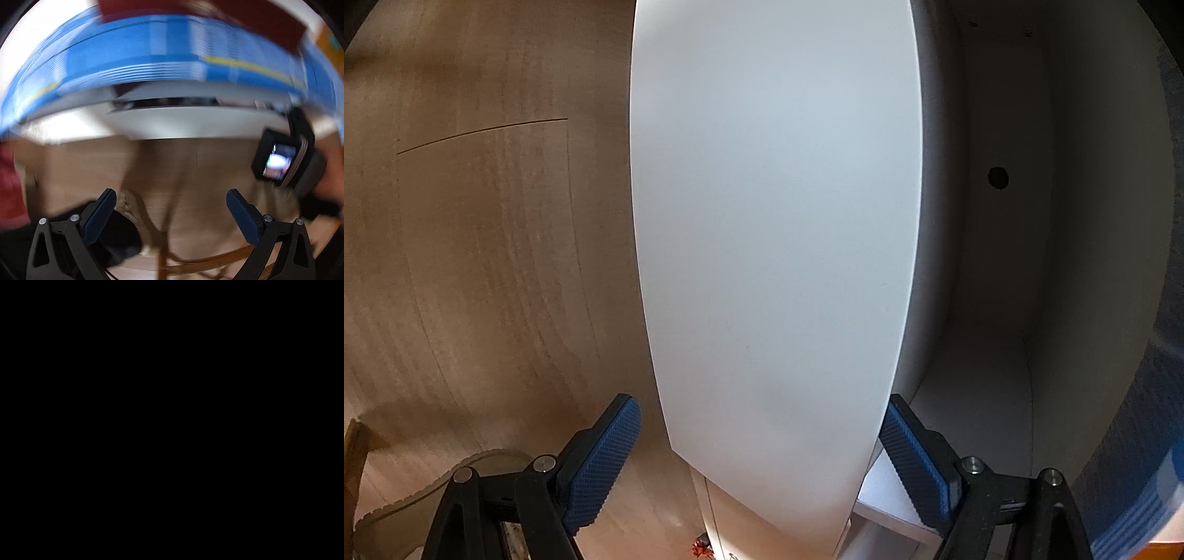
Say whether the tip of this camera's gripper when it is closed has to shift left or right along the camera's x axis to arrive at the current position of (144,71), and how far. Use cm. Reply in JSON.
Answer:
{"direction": "left", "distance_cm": 2.6}

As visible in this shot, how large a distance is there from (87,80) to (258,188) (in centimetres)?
63.3

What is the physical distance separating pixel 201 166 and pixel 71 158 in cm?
60.9

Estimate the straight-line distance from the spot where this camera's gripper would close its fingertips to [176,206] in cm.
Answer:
37.2

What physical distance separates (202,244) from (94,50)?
0.625 m

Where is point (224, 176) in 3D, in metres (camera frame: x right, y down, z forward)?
(0.208, 0.112, 0.473)

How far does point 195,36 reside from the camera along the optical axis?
3.50 inches

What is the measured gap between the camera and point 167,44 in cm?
9.5

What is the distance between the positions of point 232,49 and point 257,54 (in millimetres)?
30

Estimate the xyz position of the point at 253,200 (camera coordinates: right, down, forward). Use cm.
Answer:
(34.7, 22.4, 44.3)

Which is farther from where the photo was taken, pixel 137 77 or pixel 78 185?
pixel 78 185

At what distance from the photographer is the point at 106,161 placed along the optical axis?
50.3 cm

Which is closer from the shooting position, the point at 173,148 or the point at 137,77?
the point at 137,77

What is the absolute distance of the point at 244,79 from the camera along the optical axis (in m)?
0.108

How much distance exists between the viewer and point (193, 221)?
0.438 meters

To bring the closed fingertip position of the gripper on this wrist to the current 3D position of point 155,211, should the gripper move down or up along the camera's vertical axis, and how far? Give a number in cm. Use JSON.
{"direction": "down", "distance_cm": 20.2}

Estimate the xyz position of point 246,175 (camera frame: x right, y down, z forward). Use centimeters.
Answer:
(31.4, 11.5, 47.0)

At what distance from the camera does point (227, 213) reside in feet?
1.443

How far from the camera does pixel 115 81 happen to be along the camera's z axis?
0.397 feet

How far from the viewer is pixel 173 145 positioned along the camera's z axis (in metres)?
0.508

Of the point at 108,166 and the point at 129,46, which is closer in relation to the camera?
the point at 129,46

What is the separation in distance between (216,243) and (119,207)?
1.332 ft

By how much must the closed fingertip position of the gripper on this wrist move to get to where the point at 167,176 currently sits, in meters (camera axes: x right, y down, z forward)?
(-0.009, 0.070, 0.352)

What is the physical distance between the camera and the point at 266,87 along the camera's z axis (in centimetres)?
11.0

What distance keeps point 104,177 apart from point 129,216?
0.244 meters
